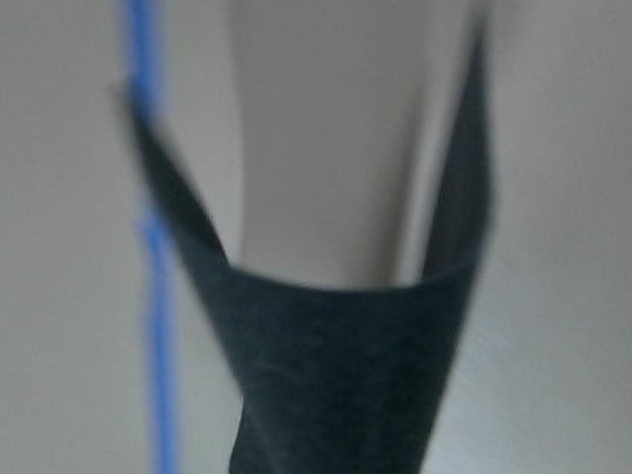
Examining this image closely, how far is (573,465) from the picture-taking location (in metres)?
0.333

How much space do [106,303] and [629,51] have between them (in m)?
0.236

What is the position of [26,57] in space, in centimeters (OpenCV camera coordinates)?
(-10.9, -6.8, 26.4)

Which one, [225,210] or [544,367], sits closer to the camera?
[225,210]

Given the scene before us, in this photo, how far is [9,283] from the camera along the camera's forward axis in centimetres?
31.3

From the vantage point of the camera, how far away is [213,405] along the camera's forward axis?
1.103ft

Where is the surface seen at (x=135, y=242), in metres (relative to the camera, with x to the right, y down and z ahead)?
(-0.077, 0.002, 0.299)

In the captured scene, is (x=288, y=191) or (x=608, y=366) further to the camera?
(x=608, y=366)

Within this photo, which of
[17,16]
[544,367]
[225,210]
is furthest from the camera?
[544,367]

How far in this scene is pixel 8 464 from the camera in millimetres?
362

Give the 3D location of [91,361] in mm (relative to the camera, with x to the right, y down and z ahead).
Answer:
(-107, 59, 330)

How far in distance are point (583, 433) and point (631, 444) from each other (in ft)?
0.073

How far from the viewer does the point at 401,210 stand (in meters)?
0.289

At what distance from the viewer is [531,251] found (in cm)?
29.2

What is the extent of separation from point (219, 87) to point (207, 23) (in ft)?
0.078

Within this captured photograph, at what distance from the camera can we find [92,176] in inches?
11.25

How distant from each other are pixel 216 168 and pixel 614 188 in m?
0.156

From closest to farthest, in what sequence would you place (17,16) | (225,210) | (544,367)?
(17,16), (225,210), (544,367)

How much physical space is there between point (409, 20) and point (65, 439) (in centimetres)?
26.0

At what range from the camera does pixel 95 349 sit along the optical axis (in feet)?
1.074

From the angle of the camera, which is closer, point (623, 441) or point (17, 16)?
point (17, 16)

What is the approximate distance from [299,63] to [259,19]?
0.070 ft

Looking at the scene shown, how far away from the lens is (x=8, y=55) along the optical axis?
0.868 feet
